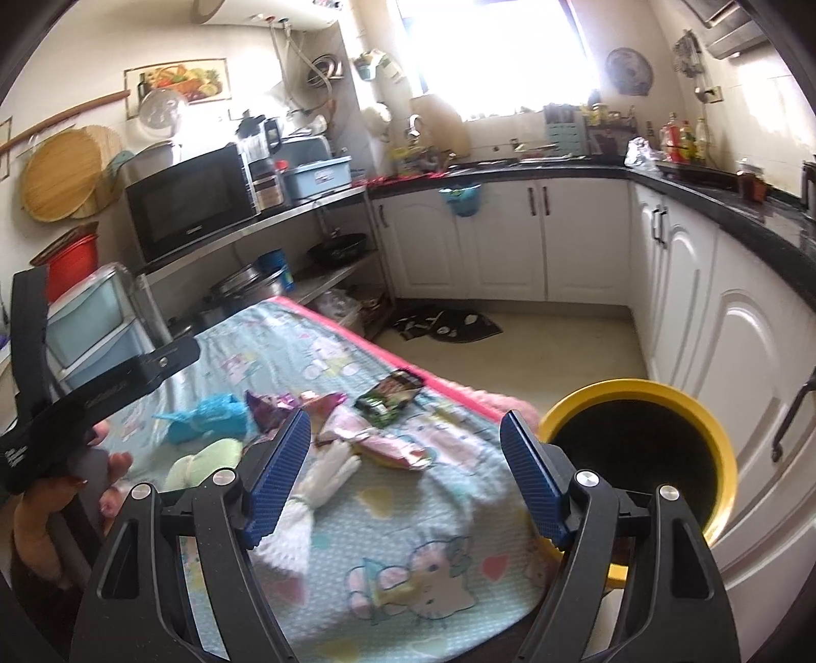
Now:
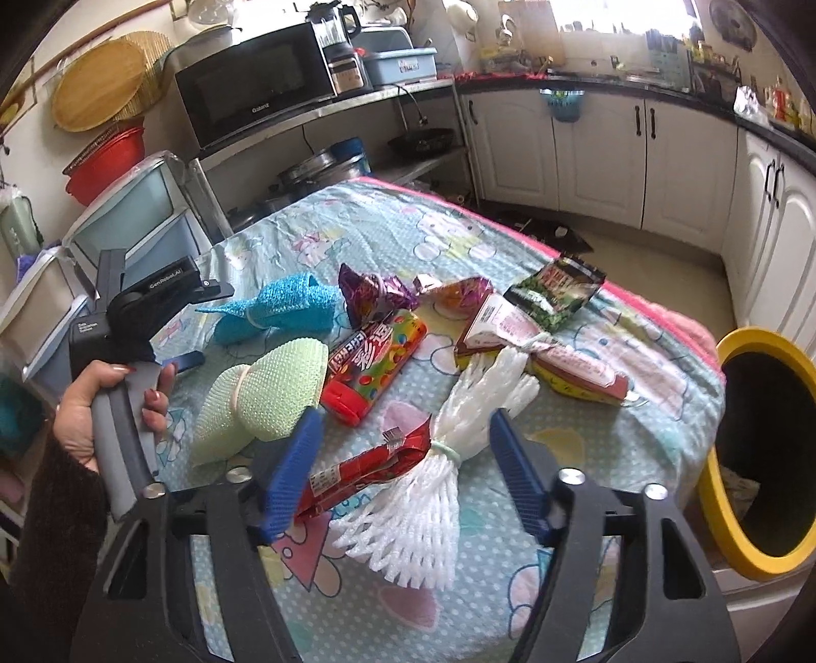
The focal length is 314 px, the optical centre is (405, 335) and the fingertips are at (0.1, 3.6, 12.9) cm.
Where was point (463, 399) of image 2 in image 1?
[314, 472]
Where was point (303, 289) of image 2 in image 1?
[226, 405]
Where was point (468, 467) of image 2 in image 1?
[322, 511]
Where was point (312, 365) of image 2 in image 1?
[231, 455]
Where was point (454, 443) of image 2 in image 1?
[308, 496]
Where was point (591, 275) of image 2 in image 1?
[416, 381]
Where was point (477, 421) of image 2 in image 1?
[318, 483]
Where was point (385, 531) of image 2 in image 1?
[271, 541]
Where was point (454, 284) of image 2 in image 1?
[323, 398]
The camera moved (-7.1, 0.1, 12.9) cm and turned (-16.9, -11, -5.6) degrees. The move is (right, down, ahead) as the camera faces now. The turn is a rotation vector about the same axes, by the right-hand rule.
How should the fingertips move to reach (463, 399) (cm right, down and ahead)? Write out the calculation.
Same point in image 1: (314, 472)
Lens distortion: too large to triangulate
Estimated depth ≈ 17.1 cm
Right of the camera ≈ 3.3 cm
Down from the camera ≈ 3.6 cm
From the fingertips = (right, down, depth) − fingertips = (3.3, 3.6, 17.1) − (0.1, 3.6, 12.9) = (3.2, 0.0, 4.2) cm
Between the fingers? no
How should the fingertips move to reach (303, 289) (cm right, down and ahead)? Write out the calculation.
Same point in image 1: (226, 405)
Lens distortion: too large to triangulate
Estimated depth ≈ 26.3 cm
Right of the camera ≈ -9.0 cm
Down from the camera ≈ -4.0 cm
From the fingertips = (right, down, depth) − fingertips = (-9.0, -4.0, 26.3) − (0.1, 3.6, 12.9) = (-9.1, -7.6, 13.4) cm
Between the fingers? no
